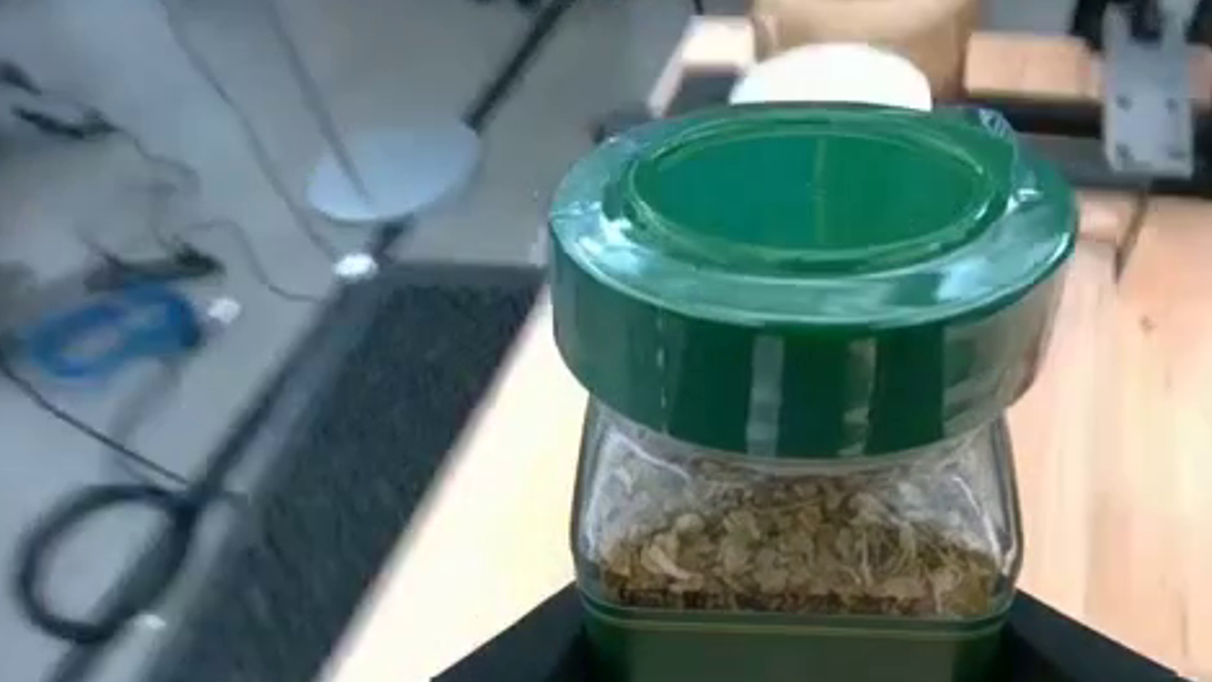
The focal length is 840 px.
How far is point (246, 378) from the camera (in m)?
1.61
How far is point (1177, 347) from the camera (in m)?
0.46
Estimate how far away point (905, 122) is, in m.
0.07
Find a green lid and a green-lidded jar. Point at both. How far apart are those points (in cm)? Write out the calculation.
Green lid: pixel (867, 306), depth ~ 5.6 cm
Green-lidded jar: pixel (768, 331), depth ~ 5.5 cm
Gap in the image plane ~ 0.7 cm
Depth gap = 5.6 - 5.5 = 0.1 cm
Total distance = sqrt(gap in the image plane**2 + depth gap**2) = sqrt(0.7**2 + 0.1**2) = 0.7 cm
